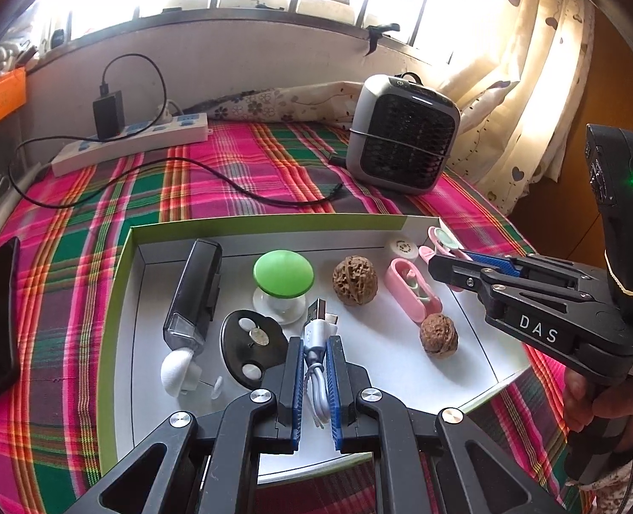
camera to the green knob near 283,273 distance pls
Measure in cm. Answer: About 14.0 cm
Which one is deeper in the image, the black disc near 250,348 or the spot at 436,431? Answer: The black disc near 250,348
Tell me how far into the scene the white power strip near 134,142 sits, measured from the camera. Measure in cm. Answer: About 26.7 cm
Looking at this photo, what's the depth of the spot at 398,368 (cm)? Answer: About 14.4 cm
